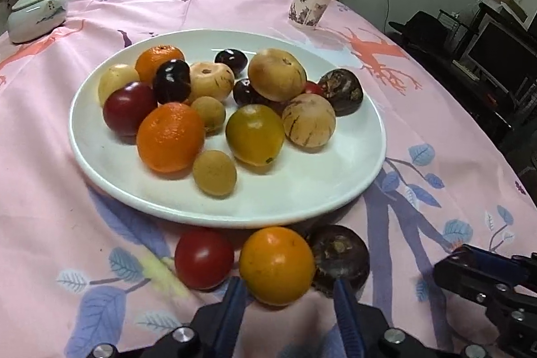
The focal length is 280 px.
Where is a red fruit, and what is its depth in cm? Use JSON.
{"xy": [204, 259], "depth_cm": 12.6}
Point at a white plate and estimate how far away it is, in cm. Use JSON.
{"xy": [335, 179], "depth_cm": 19.8}
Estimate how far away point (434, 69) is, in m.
0.930
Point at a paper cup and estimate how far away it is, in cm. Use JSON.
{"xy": [312, 4], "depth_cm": 36.6}
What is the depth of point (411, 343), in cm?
7.2
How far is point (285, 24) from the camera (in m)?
0.399
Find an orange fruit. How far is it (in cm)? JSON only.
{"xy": [277, 265], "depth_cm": 12.0}
